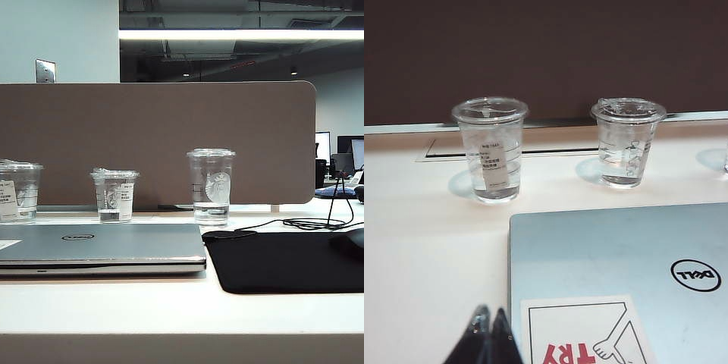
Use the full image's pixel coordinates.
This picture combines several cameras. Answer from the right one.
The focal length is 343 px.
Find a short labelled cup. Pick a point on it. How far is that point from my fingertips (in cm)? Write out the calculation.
Where the fingertips would meet: at (491, 320), depth ≈ 9.5 cm
Short labelled cup: at (491, 148), depth ≈ 41.7 cm
Ahead = object depth − fingertip depth = 41.7 − 9.5 = 32.2 cm
Right of the fingertips ≈ -3.3 cm
Down from the fingertips ≈ -7.9 cm
Total distance = √(ahead² + right² + down²) = √(32.2² + (-3.3)² + (-7.9)²) = 33.3 cm
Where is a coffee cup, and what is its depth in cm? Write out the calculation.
Location: (627, 141)
Opposite edges: (628, 97), (628, 188)
Size in pixels = 188 − 97 = 91 px
Physical size ≈ 12.7 cm
Depth = focal length × physical size ÷ size in pixels = 343 × 12.7 ÷ 91 = 47.9 cm
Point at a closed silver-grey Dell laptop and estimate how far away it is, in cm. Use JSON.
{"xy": [633, 259], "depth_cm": 32.6}
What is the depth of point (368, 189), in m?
0.508
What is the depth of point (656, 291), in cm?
28.9
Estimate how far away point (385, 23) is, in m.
0.611
